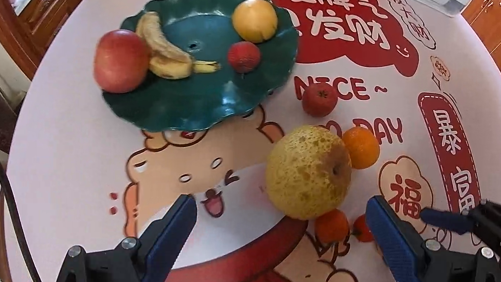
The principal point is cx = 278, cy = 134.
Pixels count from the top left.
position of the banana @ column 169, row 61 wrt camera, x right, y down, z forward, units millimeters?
[-106, -73, 186]
